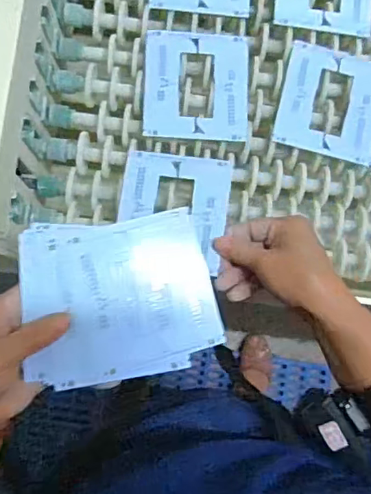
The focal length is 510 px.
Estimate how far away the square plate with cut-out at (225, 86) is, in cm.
50.1
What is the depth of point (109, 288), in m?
0.380
